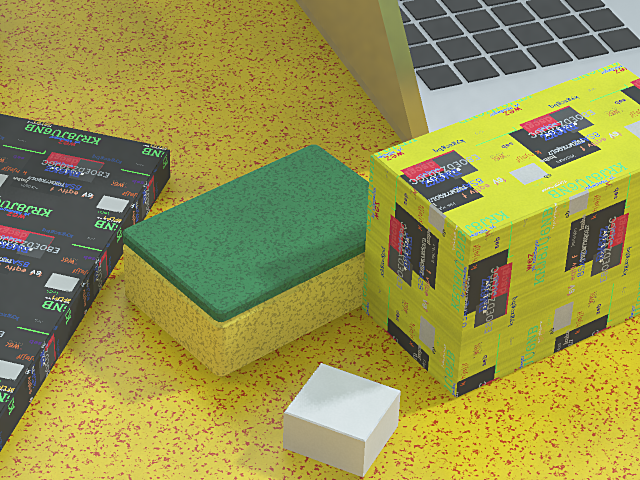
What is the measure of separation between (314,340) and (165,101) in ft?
0.58

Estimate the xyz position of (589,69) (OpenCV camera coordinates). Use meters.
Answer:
(0.125, -0.079, 0.918)

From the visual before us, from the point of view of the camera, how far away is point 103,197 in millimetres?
823

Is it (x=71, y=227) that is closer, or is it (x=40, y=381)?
(x=40, y=381)

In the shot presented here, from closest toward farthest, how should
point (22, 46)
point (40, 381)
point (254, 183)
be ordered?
point (40, 381)
point (254, 183)
point (22, 46)

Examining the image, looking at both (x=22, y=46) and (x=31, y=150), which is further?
(x=22, y=46)

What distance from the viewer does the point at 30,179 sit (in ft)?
2.73

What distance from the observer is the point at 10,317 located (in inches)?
29.95

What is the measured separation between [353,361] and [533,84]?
0.653 ft

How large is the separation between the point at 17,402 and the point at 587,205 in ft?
0.73

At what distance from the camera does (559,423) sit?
74.6 cm

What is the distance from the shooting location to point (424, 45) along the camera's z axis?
92.8 cm

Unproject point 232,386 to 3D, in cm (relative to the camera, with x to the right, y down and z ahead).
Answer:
(-3.3, 5.6, 75.7)

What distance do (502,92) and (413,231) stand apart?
18.0cm

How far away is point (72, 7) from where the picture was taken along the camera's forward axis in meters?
0.97

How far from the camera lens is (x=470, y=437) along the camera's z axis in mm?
739

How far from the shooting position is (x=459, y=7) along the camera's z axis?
95.6 cm
